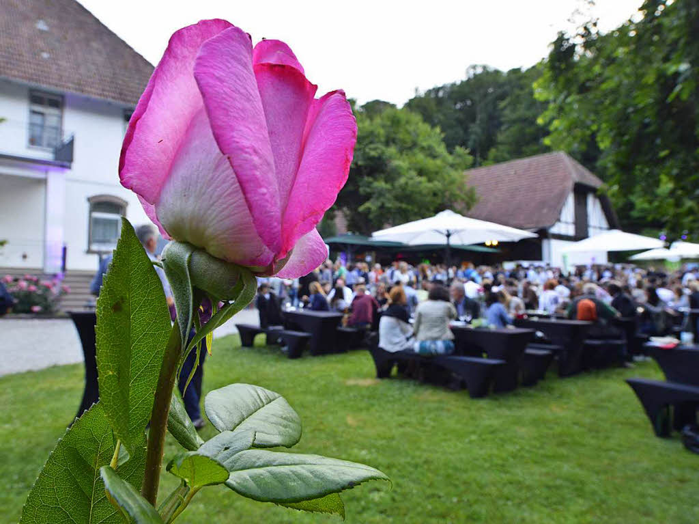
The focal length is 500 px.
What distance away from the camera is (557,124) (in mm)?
6254

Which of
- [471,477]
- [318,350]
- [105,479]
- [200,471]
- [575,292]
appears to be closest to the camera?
[105,479]

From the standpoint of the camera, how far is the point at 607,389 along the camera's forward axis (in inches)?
274

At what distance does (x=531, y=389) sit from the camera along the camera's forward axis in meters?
6.96

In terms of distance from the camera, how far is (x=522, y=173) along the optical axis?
2691cm

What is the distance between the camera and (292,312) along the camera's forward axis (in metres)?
9.80

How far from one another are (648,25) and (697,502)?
441cm

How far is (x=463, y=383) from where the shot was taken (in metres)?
7.01

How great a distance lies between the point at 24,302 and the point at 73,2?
36.3 ft

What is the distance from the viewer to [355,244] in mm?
20547

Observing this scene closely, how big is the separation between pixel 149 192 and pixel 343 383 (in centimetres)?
685

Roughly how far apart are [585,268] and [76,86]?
65.7ft

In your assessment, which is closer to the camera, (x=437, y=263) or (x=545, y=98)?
(x=545, y=98)

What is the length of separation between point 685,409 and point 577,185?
2215 cm

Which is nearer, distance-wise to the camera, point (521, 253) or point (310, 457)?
point (310, 457)

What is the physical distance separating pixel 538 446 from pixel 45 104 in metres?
16.2

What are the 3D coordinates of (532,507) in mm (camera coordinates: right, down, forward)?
(1280, 1717, 3512)

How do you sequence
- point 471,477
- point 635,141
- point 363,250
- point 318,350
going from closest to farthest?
1. point 471,477
2. point 635,141
3. point 318,350
4. point 363,250

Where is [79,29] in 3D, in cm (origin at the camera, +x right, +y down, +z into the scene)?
(-886, -762, 1650)

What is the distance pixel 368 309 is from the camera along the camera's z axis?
9633 millimetres

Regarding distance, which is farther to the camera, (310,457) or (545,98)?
(545,98)

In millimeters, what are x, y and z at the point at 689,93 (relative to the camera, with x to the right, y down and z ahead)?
(2795, -1382, 4137)

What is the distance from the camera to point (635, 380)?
529 cm
